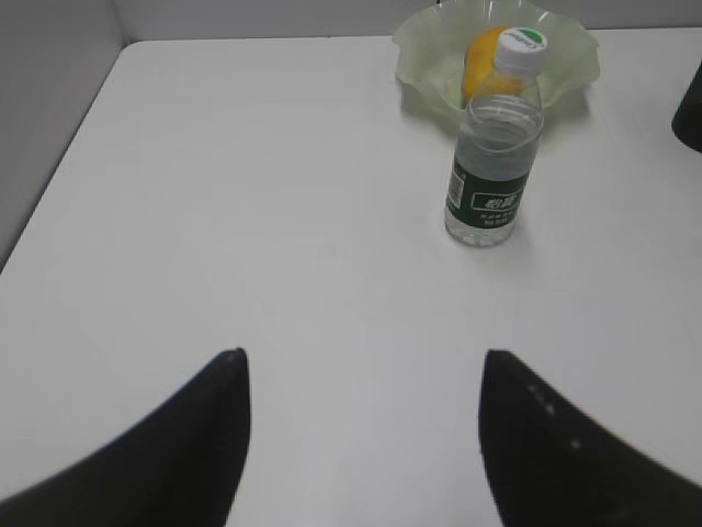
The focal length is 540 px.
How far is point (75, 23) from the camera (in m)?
0.563
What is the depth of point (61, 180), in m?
0.514
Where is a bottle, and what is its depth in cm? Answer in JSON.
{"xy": [502, 120], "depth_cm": 36.2}
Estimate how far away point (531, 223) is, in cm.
46.5
